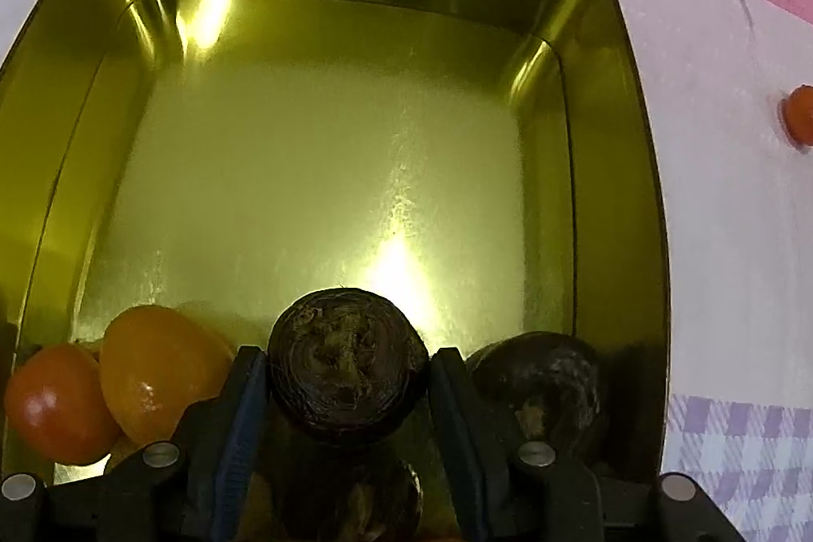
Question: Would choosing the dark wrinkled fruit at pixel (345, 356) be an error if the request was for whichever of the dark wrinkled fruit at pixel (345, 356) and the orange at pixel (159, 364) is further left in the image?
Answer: yes

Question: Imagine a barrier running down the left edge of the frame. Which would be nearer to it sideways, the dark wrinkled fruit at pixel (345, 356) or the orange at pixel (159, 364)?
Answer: the orange

